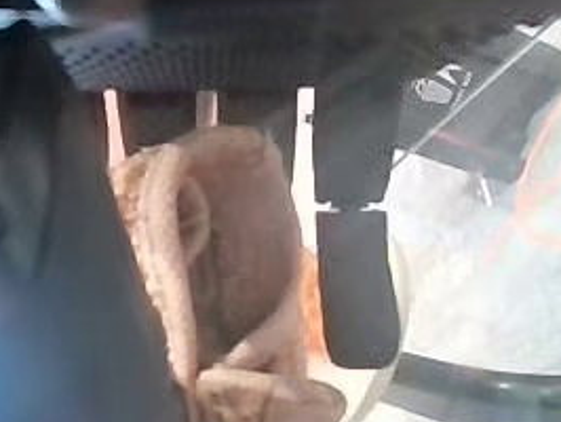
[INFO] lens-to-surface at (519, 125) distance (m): 0.957
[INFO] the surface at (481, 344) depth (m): 0.863
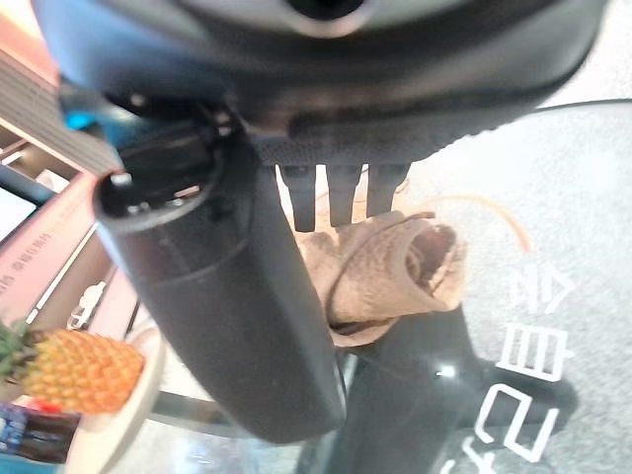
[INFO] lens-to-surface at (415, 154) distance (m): 0.064
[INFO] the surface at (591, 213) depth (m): 0.134
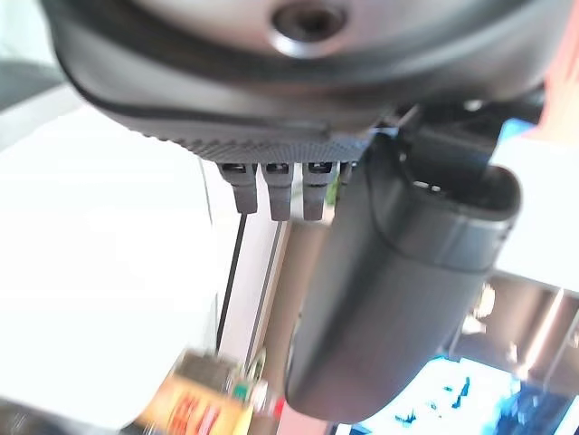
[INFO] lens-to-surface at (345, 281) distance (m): 0.063
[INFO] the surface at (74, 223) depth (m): 0.266
